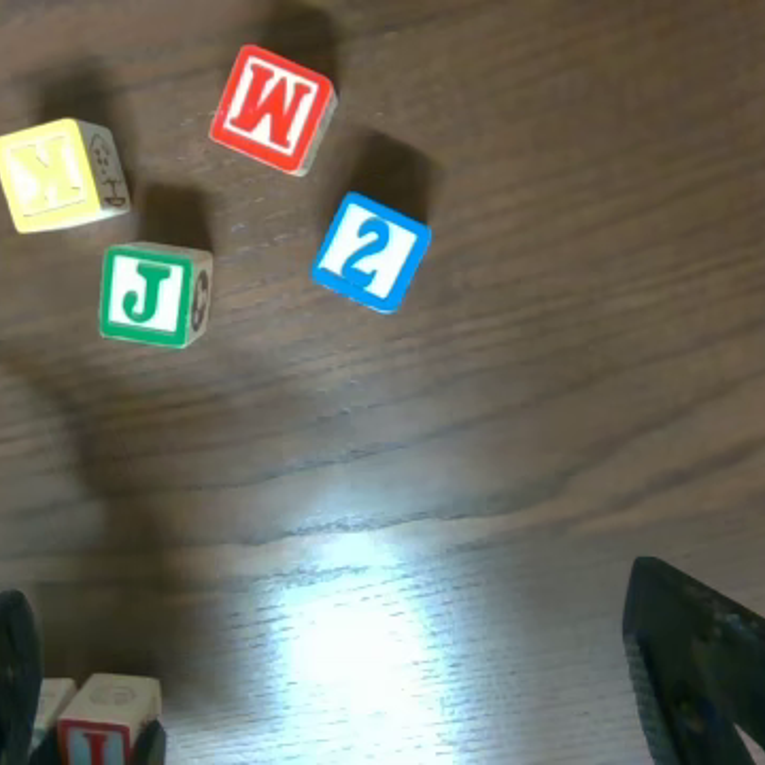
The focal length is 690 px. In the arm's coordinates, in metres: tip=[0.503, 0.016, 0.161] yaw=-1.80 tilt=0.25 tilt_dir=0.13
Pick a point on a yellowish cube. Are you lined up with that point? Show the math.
Yellowish cube: at (58, 166)
Where the gripper would land: (353, 388)
Gap right in the picture ≈ -0.094 m
Gap up in the picture ≈ 0.076 m
Picture right, in the arm's axes = (cos(yaw), sin(yaw)) = (cos(-1.80), sin(-1.80)) = (-0.227, -0.974)
Picture up, in the arm's axes = (-sin(yaw), cos(yaw)) = (0.974, -0.227)
Move = gap right × picture right + gap up × picture up = -0.094 × (-0.227, -0.974) + 0.076 × (0.974, -0.227) = (0.095, 0.074) m
New position = tip + move = (0.503, 0.016) + (0.095, 0.074) = (0.598, 0.090) m
Length of the move = √(0.095² + 0.074²) = 0.120 m
Lined up (within 0.02 m)? 0.120 ≥ 0.02, so no
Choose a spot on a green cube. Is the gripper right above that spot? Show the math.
Green cube: at (158, 275)
Where the gripper would land: (353, 388)
Gap right in the picture ≈ -0.062 m
Gap up in the picture ≈ 0.042 m
Picture right, in the arm's axes = (cos(yaw), sin(yaw)) = (cos(-1.80), sin(-1.80)) = (-0.227, -0.974)
Picture up, in the arm's axes = (-sin(yaw), cos(yaw)) = (0.974, -0.227)
Move = gap right × picture right + gap up × picture up = -0.062 × (-0.227, -0.974) + 0.042 × (0.974, -0.227) = (0.055, 0.051) m
New position = tip + move = (0.503, 0.016) + (0.055, 0.051) = (0.558, 0.067) m
Length of the move = √(0.055² + 0.051²) = 0.075 m
Lined up (within 0.02 m)? 0.075 ≥ 0.02, so no
